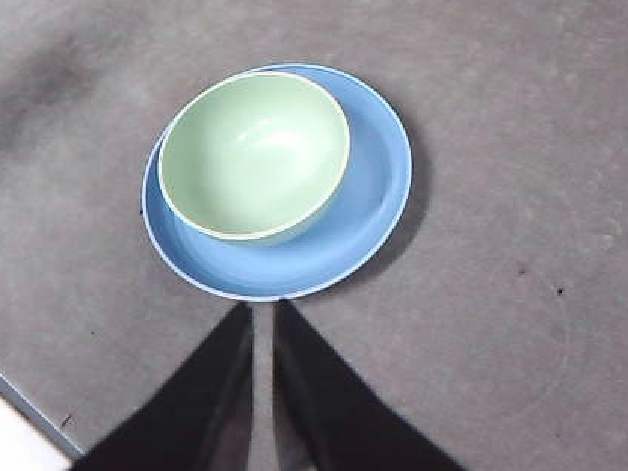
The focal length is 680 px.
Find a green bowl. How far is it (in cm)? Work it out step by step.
Location: (252, 162)
Endpoints: (166, 133), (342, 177)
Apparent size = √((342 − 166)² + (177 − 133)²) = 181 px
True size ≈ 13.1 cm
Depth = focal length × true size ÷ apparent size = 680 × 13.1 ÷ 181 = 49.2 cm
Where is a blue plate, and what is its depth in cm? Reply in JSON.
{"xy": [289, 269], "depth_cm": 46.8}
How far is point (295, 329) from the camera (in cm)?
10.8
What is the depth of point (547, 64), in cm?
51.6
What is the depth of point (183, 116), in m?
0.49
